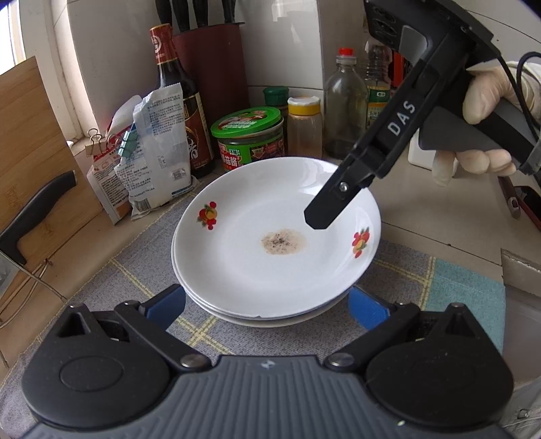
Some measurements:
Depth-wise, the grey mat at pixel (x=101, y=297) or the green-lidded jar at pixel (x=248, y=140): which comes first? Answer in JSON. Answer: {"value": "grey mat"}
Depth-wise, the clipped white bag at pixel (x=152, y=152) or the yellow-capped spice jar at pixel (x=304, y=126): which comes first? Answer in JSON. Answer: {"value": "clipped white bag"}
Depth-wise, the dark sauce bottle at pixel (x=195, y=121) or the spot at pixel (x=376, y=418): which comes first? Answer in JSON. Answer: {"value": "spot at pixel (x=376, y=418)"}
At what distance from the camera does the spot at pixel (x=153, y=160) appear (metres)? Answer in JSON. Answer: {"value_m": 0.295}
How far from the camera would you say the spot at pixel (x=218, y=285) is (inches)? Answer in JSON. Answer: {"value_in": 7.3}
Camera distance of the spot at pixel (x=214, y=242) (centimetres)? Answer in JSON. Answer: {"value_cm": 22.7}
